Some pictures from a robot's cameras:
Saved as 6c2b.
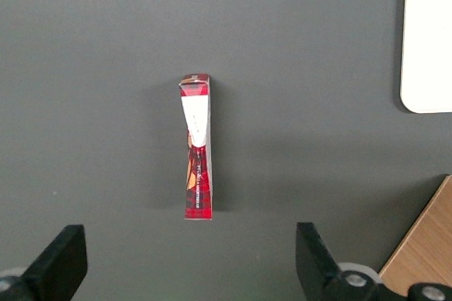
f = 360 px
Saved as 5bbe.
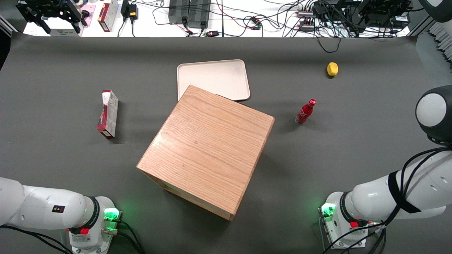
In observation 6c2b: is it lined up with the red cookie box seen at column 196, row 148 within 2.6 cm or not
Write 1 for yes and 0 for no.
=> 0
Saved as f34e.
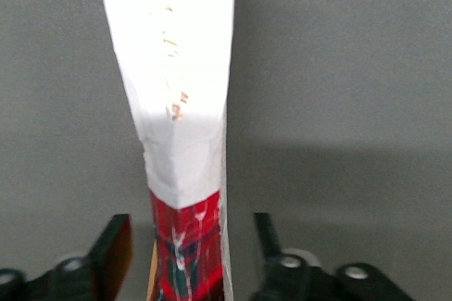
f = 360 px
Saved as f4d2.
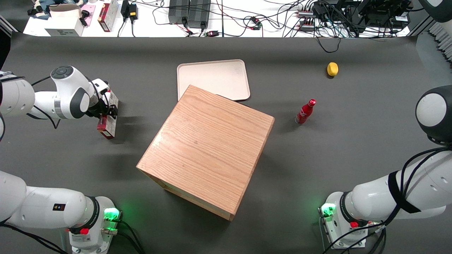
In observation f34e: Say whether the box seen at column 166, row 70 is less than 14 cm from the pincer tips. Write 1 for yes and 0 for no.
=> 1
